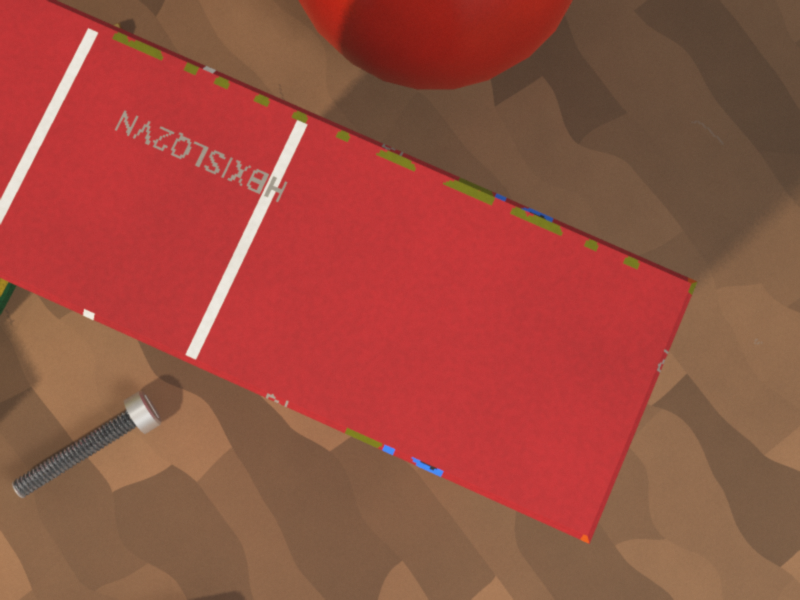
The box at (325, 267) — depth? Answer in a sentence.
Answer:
From where the picture was taken, the box at (325, 267) is about 140 mm away.
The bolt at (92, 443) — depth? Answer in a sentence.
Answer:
From where the picture was taken, the bolt at (92, 443) is about 299 mm away.
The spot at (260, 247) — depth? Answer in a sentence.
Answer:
From where the picture was taken, the spot at (260, 247) is about 140 mm away.
